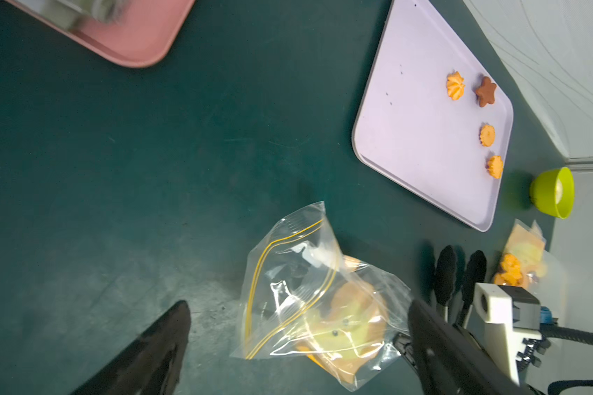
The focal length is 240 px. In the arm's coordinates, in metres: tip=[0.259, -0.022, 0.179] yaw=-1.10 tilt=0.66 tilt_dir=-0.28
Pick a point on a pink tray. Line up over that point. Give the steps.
Pink tray: pixel (133, 41)
Where the gripper would land: (223, 236)
Offset right in the image: about -0.075 m
Offset up in the image: about 0.164 m
Image right, in the arm's axes = (cos(yaw), sin(yaw)) = (cos(-1.10), sin(-1.10)) = (0.454, -0.891)
Image up, in the arm's axes = (-sin(yaw), cos(yaw)) = (0.891, 0.454)
Move = offset right * image right + offset up * image up = -0.075 * (0.454, -0.891) + 0.164 * (0.891, 0.454) = (0.112, 0.141) m
New position = tip + move = (0.259, -0.022) + (0.112, 0.141) = (0.371, 0.119) m
Length of the move = sqrt(0.112^2 + 0.141^2) = 0.180 m
Lined up before the move (within 0.02 m)? 0.180 >= 0.02, so no
